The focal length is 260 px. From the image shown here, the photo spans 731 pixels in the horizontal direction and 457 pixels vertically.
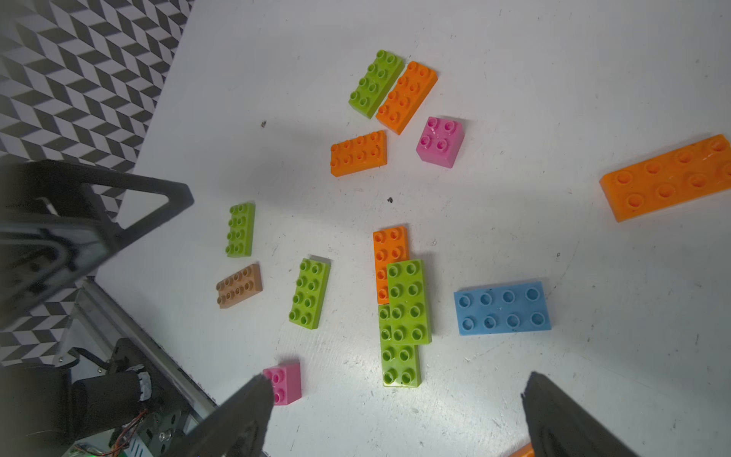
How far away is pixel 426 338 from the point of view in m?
0.193

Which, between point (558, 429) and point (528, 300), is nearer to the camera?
point (558, 429)

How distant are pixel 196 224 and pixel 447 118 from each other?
347mm

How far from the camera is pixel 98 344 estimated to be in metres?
0.411

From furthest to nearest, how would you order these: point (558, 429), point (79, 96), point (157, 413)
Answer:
point (79, 96), point (157, 413), point (558, 429)

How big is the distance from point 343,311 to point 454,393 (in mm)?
108

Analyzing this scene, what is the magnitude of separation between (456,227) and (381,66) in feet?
0.548

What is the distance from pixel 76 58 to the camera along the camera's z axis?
43.6cm

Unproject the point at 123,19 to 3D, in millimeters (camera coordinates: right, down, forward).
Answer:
(-453, -365, 472)

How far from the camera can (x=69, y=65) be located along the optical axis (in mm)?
431

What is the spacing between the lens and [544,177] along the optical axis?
0.188 m

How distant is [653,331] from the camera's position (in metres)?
0.152

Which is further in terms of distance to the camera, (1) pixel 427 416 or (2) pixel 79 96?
(2) pixel 79 96

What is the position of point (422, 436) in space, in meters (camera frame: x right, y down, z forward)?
(0.041, 0.146, 0.196)

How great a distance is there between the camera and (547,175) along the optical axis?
0.615ft

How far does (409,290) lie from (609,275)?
13.0 cm

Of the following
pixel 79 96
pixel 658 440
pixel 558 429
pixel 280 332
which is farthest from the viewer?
pixel 79 96

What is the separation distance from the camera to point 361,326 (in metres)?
0.230

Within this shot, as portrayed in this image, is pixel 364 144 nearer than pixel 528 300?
No

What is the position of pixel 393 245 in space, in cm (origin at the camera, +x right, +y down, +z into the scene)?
(2.2, 1.1, 22.0)

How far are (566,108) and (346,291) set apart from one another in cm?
22.3

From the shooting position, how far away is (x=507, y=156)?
0.201m

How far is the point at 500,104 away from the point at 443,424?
0.779 feet
